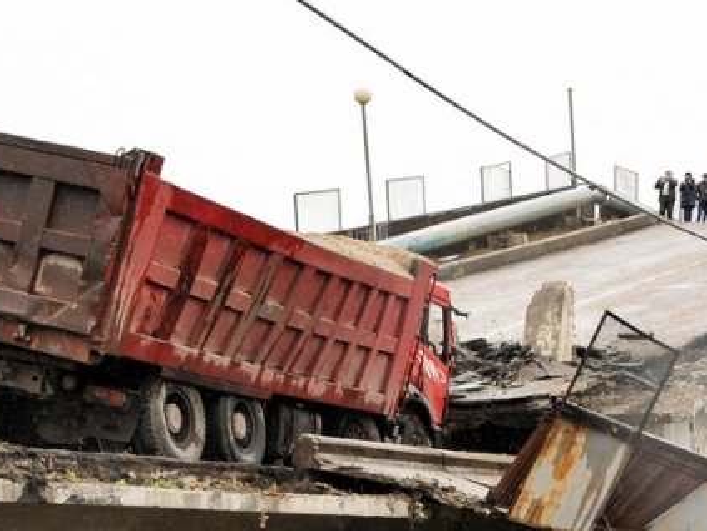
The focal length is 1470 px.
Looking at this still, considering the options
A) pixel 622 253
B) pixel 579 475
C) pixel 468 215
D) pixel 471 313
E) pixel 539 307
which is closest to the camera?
pixel 579 475

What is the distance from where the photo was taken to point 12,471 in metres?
7.23

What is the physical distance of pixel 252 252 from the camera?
42.3 ft

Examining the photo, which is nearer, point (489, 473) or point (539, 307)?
point (489, 473)

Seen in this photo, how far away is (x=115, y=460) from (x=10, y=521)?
95 cm

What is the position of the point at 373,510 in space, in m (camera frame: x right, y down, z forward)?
(0.13, 1.64, 9.86)

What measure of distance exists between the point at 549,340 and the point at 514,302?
8.33m

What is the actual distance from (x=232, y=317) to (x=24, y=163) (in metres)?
2.34

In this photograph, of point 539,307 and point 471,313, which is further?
point 471,313

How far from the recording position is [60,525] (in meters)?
7.66

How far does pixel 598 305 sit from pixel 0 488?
70.3 feet

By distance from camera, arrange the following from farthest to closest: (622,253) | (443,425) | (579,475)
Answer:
(622,253) > (443,425) > (579,475)

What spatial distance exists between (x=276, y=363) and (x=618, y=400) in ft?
14.6

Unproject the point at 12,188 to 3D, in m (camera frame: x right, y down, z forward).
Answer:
(-2.62, -0.59, 11.52)

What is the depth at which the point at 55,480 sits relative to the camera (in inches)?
291

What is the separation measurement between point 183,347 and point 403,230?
30.6m

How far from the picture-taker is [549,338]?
67.5 ft

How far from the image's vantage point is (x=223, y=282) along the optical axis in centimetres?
1262

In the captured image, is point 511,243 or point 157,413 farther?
point 511,243

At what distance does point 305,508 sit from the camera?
9.14 meters

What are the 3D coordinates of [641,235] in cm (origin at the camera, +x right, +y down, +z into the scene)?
(795, -83, 4032)

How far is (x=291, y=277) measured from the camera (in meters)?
13.5

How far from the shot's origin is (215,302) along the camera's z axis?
1257cm
